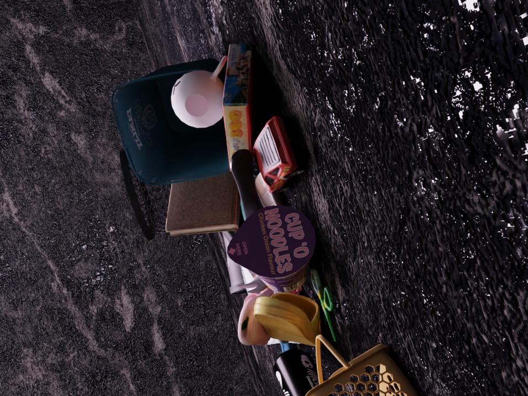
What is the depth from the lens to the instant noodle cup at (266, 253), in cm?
82.1
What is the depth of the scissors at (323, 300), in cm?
82.7
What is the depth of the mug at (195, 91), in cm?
80.6
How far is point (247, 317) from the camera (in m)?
1.121
